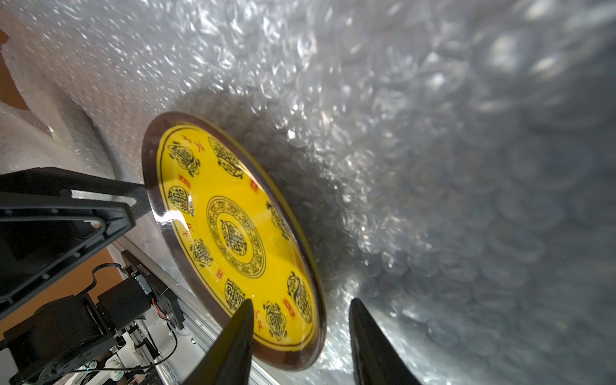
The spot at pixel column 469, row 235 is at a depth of 6.9 cm.
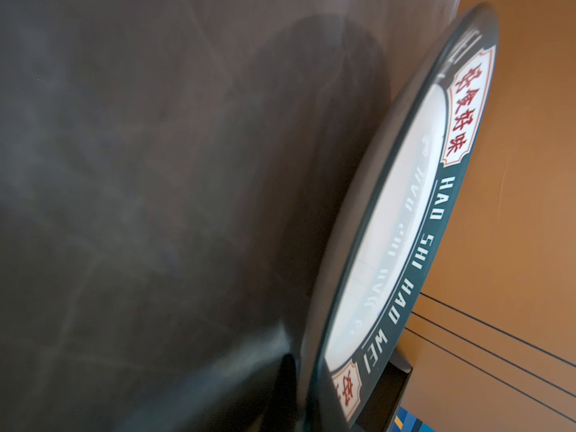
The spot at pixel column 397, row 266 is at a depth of 16.8 cm.
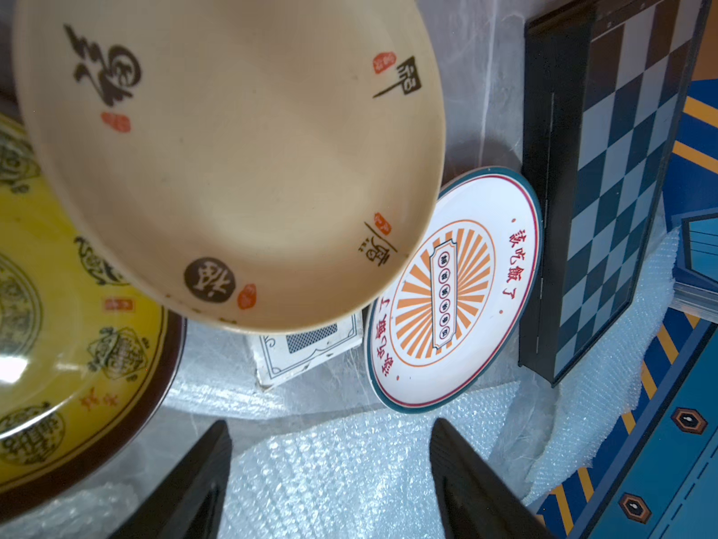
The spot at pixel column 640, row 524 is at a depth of 65.2 cm.
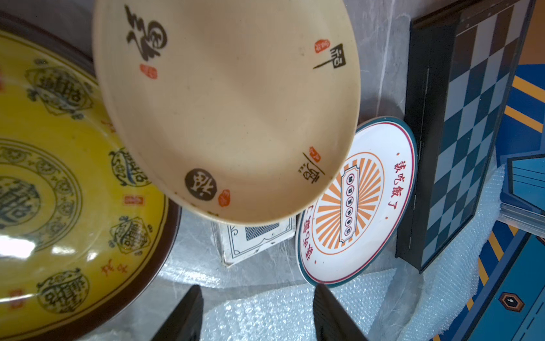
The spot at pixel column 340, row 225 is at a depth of 24.1 cm.
